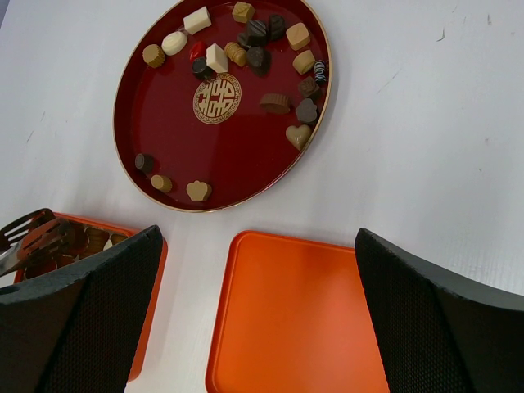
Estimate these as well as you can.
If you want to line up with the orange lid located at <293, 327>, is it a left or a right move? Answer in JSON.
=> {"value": "right"}
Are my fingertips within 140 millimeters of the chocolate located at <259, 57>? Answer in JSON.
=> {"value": false}
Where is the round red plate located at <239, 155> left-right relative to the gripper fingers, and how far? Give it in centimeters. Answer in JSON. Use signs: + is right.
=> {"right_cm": -2.6}
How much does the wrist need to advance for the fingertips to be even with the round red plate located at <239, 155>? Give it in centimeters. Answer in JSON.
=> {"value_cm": 20.1}
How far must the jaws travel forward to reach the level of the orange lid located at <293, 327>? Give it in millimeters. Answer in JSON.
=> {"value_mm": 25}
